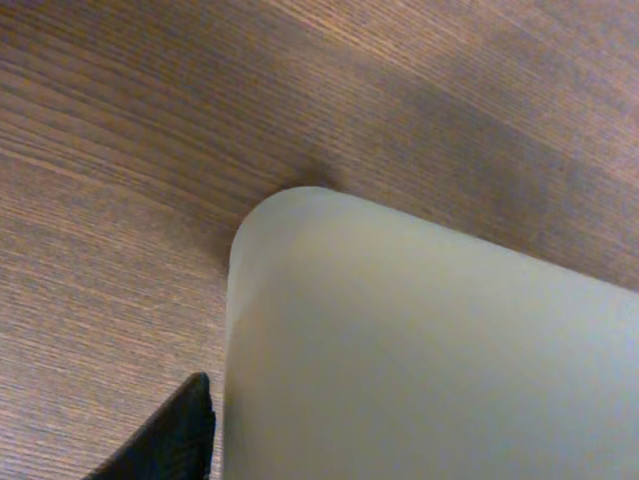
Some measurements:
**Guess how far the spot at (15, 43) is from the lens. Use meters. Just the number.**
0.169

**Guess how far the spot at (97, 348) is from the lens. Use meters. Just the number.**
0.182

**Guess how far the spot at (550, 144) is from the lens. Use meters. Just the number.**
0.252

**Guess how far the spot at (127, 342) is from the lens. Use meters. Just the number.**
0.186

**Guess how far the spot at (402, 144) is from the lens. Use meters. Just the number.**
0.224

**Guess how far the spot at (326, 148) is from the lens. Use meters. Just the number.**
0.211

